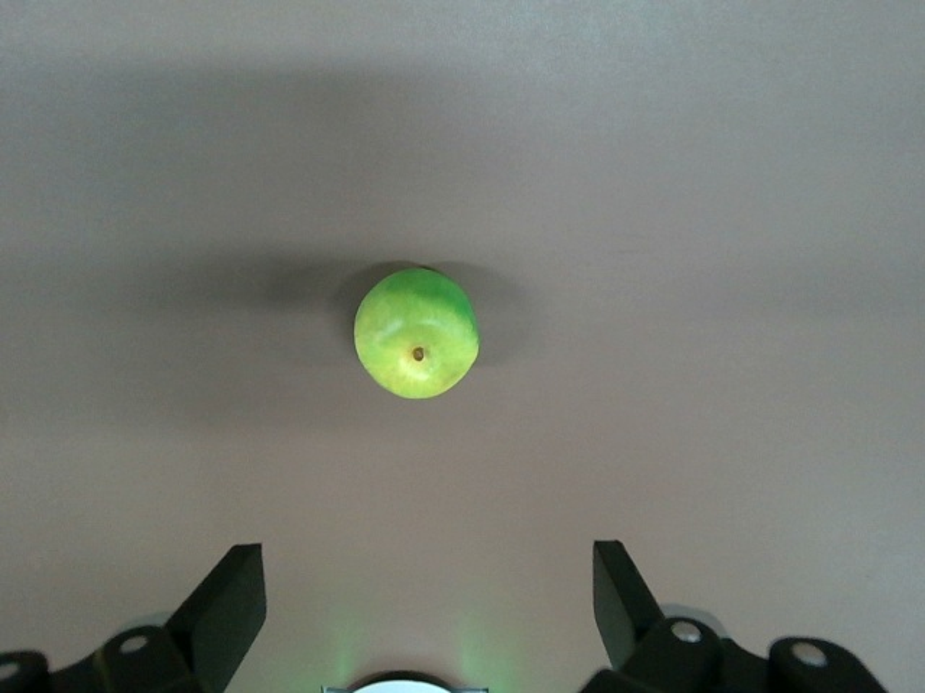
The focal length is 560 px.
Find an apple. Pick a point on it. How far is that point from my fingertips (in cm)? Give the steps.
Where the fingertips would meet: pixel (428, 552), depth ≈ 16.4 cm
Apple: pixel (415, 331), depth ≈ 33.6 cm
Forward = object depth − fingertip depth = 33.6 − 16.4 = 17.2 cm
Right of the fingertips ≈ -1.9 cm
Down from the fingertips ≈ -7.0 cm
Straight-line distance = √(forward² + right² + down²) = √(17.2² + (-1.9)² + (-7.0)²) = 18.7 cm
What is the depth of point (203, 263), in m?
0.38
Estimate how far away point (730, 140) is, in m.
0.35
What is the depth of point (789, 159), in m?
0.35
